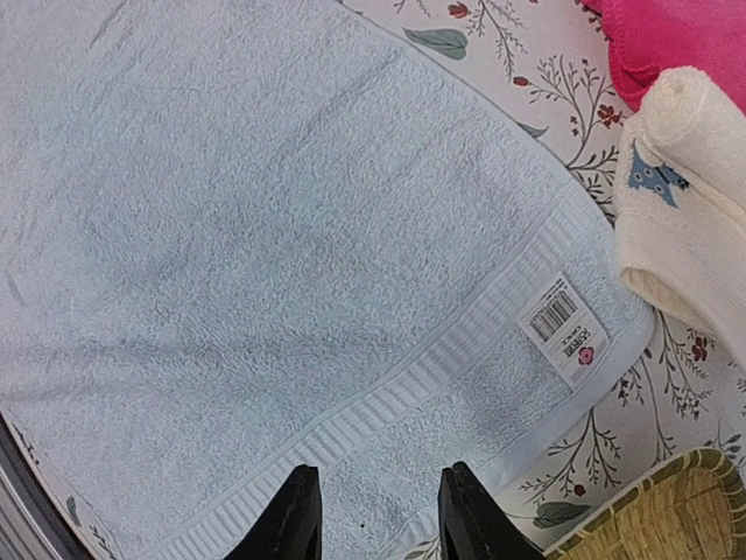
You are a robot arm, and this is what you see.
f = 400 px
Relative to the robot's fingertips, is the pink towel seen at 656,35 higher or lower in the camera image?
Higher.
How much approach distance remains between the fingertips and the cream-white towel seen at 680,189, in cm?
9.8 cm.
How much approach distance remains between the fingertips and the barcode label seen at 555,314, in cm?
8.4 cm.
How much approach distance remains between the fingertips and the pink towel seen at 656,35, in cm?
11.4 cm.
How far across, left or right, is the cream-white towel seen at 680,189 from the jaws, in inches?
Right by 6.1 in.
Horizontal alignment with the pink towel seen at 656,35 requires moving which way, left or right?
Right.
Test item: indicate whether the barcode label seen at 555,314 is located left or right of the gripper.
Right.
